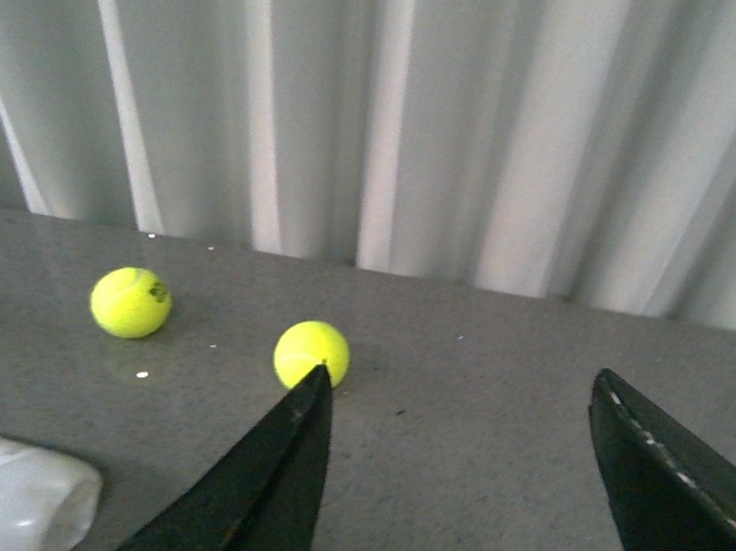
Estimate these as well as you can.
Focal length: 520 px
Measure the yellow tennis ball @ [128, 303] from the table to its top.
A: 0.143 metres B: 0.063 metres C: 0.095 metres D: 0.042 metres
B
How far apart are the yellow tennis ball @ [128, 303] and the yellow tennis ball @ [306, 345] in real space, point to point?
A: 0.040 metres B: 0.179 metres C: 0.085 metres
B
